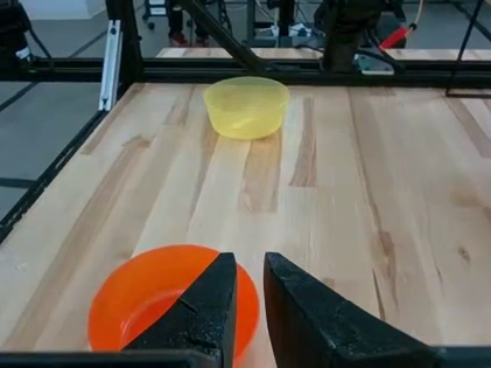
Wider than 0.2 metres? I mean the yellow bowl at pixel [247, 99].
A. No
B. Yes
A
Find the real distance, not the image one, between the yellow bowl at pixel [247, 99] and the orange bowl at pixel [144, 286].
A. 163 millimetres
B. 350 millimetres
B
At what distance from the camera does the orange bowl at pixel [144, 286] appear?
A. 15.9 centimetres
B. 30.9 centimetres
B
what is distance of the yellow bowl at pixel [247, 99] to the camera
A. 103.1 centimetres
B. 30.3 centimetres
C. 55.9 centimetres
C
